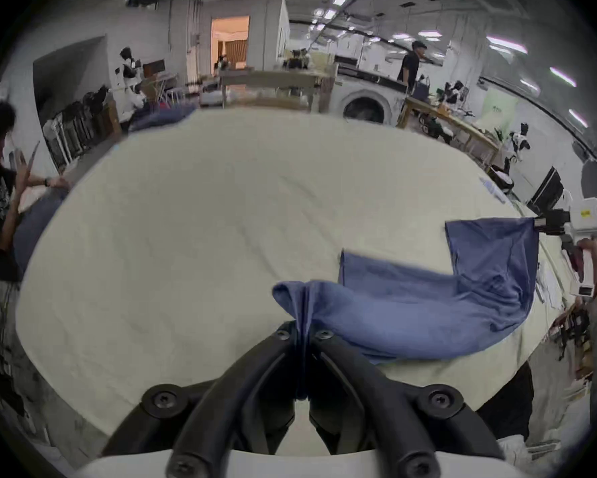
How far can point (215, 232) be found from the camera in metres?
0.30

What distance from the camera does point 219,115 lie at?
682 millimetres

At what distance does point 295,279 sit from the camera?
10.52 inches

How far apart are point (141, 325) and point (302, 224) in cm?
30.2

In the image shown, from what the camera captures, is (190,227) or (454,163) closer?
(190,227)

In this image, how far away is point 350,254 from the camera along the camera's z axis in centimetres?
30.5

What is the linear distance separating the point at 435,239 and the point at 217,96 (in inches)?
148.05

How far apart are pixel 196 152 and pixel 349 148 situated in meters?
0.47

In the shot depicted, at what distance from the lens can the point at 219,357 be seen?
0.617 ft

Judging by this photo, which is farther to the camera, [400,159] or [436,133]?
[436,133]

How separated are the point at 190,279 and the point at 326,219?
250 millimetres

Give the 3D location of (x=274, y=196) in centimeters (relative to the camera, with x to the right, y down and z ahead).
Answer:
(-4.8, -8.4, 37.0)

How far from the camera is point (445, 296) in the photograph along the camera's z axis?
267mm

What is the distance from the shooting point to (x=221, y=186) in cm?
37.0

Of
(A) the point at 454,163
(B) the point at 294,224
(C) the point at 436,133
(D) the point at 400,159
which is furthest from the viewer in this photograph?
(C) the point at 436,133

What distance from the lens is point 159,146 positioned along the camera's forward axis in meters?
0.47

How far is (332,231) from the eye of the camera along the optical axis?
1.091 ft

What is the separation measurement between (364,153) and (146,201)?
62.5 centimetres

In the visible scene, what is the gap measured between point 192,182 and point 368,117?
1.51m

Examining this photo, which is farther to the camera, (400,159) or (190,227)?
(400,159)

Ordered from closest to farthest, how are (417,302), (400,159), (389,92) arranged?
1. (417,302)
2. (400,159)
3. (389,92)

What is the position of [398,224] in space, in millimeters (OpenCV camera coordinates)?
(212, -30, 369)

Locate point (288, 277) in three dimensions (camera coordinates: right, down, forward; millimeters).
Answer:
(-14, 55, 268)
